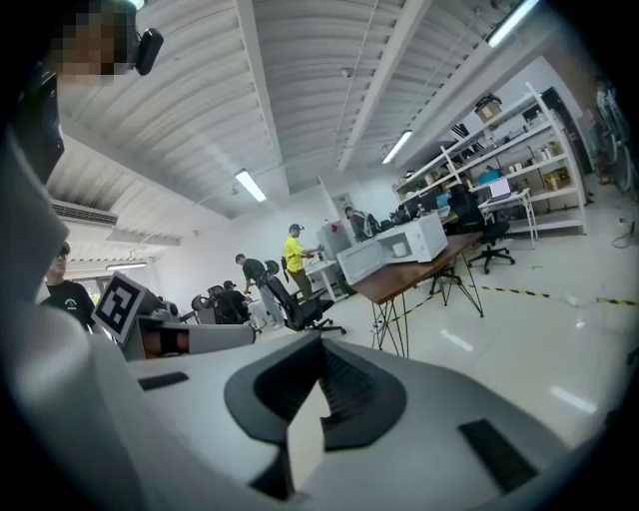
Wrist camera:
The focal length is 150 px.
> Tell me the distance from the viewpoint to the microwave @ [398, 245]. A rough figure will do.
The microwave @ [398, 245] has a depth from the camera of 39in.
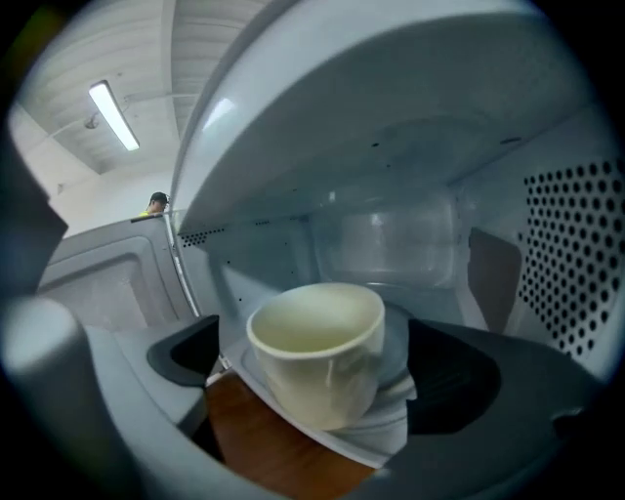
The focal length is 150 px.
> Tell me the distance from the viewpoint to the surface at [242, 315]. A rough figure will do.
The surface at [242, 315] has a depth from the camera of 8in.
